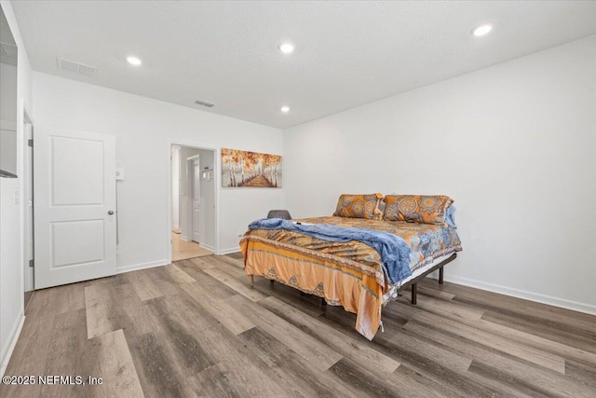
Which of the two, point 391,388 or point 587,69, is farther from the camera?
point 587,69

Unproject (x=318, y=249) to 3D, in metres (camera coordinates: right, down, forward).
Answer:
(0.19, 0.47, 2.28)

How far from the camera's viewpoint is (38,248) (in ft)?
9.63

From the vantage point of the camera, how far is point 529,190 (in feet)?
8.82

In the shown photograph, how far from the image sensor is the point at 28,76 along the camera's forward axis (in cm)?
275

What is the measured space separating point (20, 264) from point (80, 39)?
2168mm

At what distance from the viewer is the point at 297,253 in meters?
2.48

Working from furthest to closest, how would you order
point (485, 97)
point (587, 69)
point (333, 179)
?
point (333, 179) > point (485, 97) > point (587, 69)

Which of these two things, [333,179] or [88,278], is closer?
[88,278]

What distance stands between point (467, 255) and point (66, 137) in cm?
528

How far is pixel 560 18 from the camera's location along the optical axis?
2.13 meters

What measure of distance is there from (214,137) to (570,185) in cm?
489

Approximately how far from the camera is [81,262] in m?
3.19

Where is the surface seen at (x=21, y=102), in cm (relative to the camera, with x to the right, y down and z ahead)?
(-256, -89, 228)

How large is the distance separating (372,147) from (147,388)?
12.9ft

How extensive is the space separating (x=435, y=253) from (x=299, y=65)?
2603mm

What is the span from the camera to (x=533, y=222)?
8.79 feet

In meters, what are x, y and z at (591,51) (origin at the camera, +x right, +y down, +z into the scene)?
(2.83, -1.41, 2.37)

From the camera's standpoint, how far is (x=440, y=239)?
273cm

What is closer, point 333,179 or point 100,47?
point 100,47

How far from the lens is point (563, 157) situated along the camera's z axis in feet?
8.23

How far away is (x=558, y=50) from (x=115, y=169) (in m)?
5.40

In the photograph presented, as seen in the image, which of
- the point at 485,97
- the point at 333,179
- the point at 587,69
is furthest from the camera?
the point at 333,179
